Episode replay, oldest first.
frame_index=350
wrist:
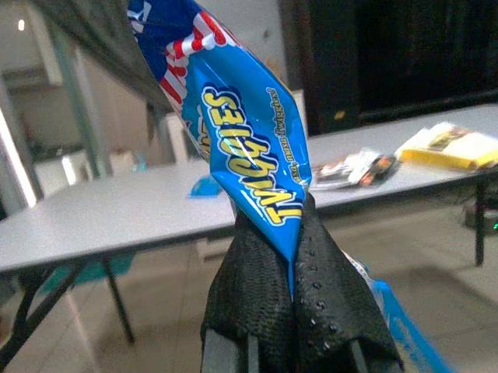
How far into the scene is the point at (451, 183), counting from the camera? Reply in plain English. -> I'd estimate 53.3 cm.
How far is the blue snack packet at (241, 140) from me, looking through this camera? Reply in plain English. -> It's roughly 9.1 cm from the lens.
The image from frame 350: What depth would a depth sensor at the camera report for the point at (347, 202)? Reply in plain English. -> Estimated at 51.5 cm.
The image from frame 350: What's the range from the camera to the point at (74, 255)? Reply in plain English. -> 49.5 cm from the camera.
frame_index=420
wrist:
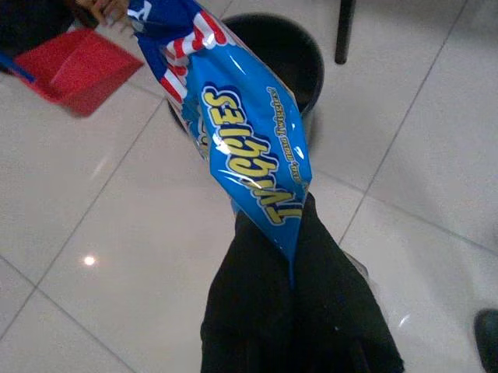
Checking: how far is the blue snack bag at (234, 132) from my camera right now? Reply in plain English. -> 8.4 cm from the camera.
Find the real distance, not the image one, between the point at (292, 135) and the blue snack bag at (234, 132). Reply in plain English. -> 1.6 cm or so.
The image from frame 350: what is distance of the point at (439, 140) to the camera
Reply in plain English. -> I'd say 62.2 cm.
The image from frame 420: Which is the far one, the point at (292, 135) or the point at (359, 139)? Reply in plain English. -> That would be the point at (359, 139).
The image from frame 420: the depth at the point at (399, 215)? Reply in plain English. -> Approximately 60.8 cm.
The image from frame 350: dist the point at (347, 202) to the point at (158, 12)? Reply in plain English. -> Somewhere around 47.3 cm.
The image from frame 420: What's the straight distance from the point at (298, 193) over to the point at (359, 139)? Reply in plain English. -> The distance is about 63.4 cm.
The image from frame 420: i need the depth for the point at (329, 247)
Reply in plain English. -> 6.7 cm or so.
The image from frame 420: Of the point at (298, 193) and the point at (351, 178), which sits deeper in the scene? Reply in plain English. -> The point at (351, 178) is more distant.
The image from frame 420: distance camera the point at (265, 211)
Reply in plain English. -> Maybe 7.7 cm.
